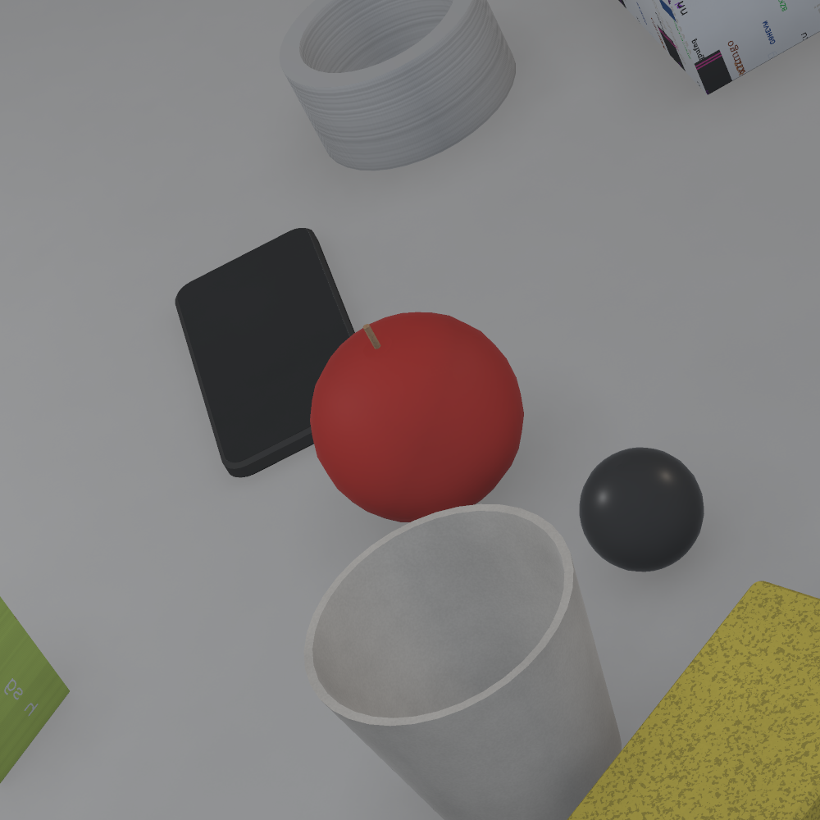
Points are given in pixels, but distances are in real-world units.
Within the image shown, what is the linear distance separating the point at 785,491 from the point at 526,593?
11.3 centimetres

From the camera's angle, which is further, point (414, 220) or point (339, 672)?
point (414, 220)

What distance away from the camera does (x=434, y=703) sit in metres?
0.866

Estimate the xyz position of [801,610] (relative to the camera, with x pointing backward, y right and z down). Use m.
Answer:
(-0.822, 0.124, 0.063)

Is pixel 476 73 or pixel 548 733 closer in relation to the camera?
pixel 548 733

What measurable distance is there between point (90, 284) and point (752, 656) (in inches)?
18.56

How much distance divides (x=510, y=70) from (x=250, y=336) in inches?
7.16

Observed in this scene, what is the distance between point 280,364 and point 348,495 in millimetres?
134

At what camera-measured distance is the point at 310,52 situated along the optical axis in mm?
1182

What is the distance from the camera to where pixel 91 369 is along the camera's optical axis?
1.138 metres

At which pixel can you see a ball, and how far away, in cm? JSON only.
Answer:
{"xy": [641, 509], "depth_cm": 87.4}

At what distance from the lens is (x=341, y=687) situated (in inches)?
32.50

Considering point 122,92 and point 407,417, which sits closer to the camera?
point 407,417

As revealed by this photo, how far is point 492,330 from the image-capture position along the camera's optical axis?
1.040 m

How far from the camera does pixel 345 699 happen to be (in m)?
0.822

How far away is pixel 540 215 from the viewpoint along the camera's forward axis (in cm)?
108.5

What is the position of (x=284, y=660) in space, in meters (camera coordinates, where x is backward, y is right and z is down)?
(-0.947, -0.046, 0.091)

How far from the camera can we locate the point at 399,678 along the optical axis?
0.855 metres
